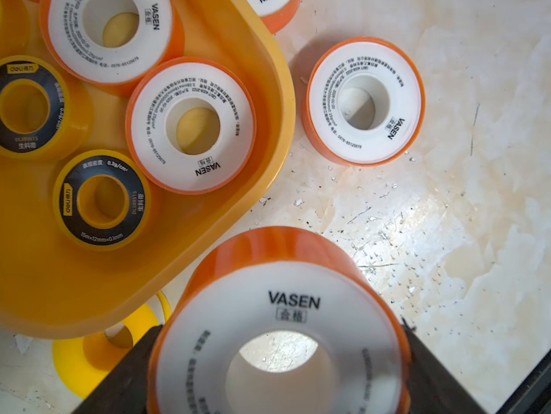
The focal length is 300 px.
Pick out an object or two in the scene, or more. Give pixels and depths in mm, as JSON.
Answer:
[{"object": "marbled table", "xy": [534, 61], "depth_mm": 195}, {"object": "orange-rimmed VASEN tape roll", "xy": [279, 285], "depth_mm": 72}]

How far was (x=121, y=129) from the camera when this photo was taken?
17.9cm

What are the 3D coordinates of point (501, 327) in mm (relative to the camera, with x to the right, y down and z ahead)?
(155, 76, 210)

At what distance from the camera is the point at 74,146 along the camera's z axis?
173 millimetres

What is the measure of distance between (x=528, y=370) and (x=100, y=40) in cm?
34.6

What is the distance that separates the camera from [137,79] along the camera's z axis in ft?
0.506

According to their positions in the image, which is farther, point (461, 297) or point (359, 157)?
point (461, 297)

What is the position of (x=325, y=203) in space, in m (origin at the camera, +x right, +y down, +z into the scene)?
(0.033, -0.003, 0.193)

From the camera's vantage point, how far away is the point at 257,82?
0.152 meters

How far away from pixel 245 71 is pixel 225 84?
0.048 feet

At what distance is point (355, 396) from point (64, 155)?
0.189 metres

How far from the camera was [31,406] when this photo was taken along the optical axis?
193mm

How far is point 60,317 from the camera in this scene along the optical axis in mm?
129

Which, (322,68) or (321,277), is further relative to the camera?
(322,68)

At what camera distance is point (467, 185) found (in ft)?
0.656

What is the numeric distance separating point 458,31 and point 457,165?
0.084 m

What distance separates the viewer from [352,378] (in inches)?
3.09
